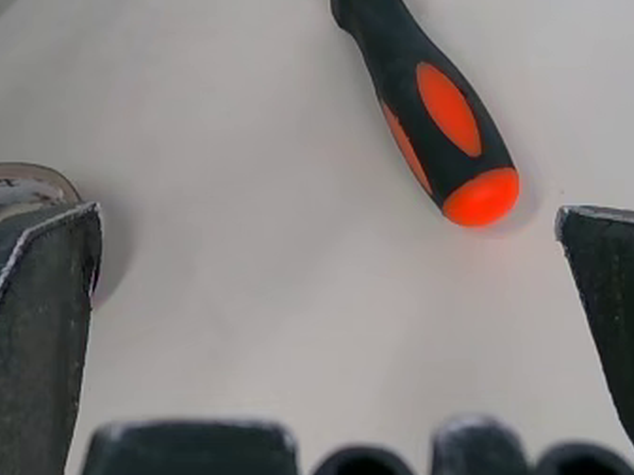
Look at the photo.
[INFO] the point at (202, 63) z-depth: 24.9 centimetres
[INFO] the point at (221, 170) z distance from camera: 23.2 centimetres
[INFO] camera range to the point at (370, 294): 21.5 centimetres
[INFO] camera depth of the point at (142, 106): 24.3 centimetres
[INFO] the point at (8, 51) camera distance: 25.3 centimetres
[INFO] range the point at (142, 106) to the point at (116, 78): 1.5 centimetres
